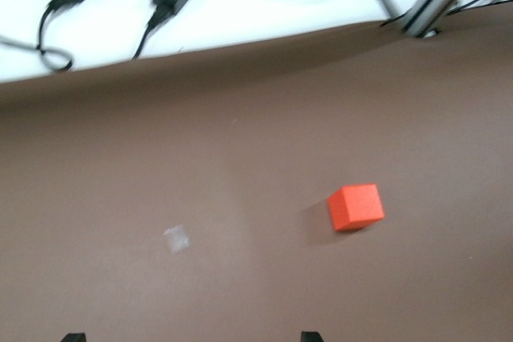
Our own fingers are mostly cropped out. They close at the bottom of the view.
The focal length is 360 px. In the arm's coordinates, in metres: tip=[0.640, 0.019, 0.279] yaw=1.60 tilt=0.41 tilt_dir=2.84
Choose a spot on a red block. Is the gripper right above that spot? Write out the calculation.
Red block: at (356, 206)
Going straight down, the gripper lands at: (177, 324)
Offset right in the picture ~ 0.228 m
Offset up in the picture ~ 0.143 m
Picture right, in the arm's axes = (cos(yaw), sin(yaw)) = (cos(1.60), sin(1.60)) = (-0.029, 1.000)
Picture up, in the arm's axes = (-sin(yaw), cos(yaw)) = (-1.000, -0.029)
Move = offset right * picture right + offset up * picture up = 0.228 * (-0.029, 1.000) + 0.143 * (-1.000, -0.029) = (-0.150, 0.224) m
Target = tip + move = (0.640, 0.019) + (-0.150, 0.224) = (0.490, 0.243) m
Distance to move = sqrt((-0.150)**2 + 0.224**2) = 0.270 m
Lined up (within 0.02 m)? 0.270 >= 0.02, so no
